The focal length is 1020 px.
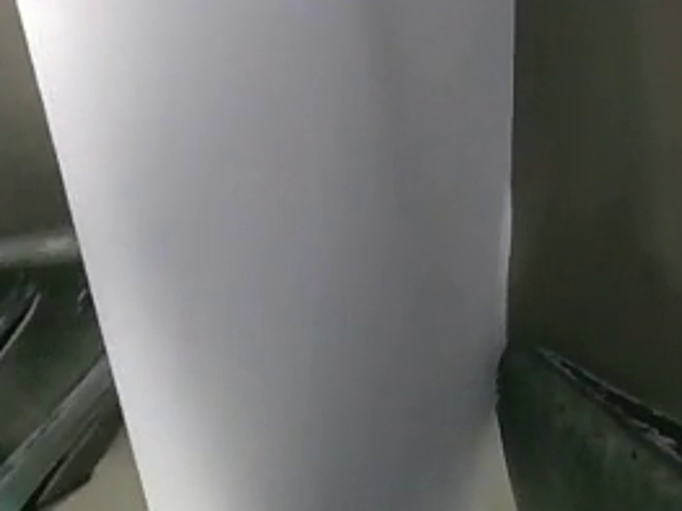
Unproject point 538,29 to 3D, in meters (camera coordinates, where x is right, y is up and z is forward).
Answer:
(0.026, 0.030, 0.137)

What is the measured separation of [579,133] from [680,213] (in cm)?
1.6

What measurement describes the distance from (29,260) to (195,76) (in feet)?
0.207

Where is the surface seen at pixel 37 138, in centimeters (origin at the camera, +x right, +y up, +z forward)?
(-7.0, 2.7, 22.9)

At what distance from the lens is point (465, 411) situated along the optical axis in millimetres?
165

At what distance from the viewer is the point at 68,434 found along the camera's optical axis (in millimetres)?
195

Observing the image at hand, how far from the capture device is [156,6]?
0.507ft

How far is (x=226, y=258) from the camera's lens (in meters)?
0.154

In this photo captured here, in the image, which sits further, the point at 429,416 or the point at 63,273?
the point at 63,273

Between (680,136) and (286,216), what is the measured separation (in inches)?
2.20

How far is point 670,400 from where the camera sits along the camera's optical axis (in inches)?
5.58

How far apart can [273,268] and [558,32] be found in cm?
5.3

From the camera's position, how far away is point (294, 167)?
153 mm

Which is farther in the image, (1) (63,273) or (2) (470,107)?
(1) (63,273)

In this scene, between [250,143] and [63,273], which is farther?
[63,273]

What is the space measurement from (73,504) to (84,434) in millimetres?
83

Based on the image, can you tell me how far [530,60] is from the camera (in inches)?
5.48

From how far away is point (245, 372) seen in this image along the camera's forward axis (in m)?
0.159

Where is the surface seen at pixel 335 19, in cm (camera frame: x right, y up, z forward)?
(-0.1, 3.4, 14.5)

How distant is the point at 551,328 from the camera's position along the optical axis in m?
0.151
